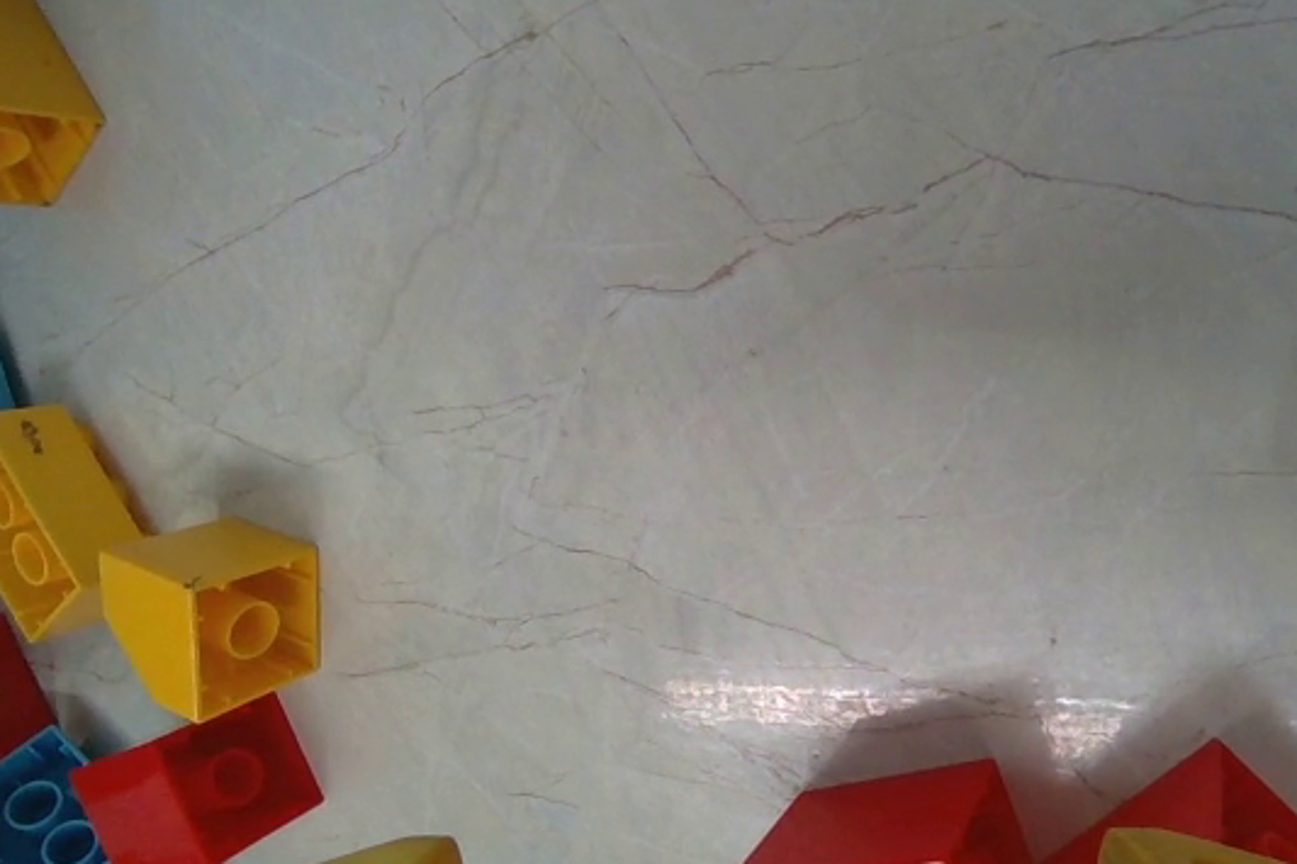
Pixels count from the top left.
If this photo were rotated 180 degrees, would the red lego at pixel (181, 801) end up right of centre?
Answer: yes
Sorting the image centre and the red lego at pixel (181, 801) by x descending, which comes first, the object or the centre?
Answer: the centre
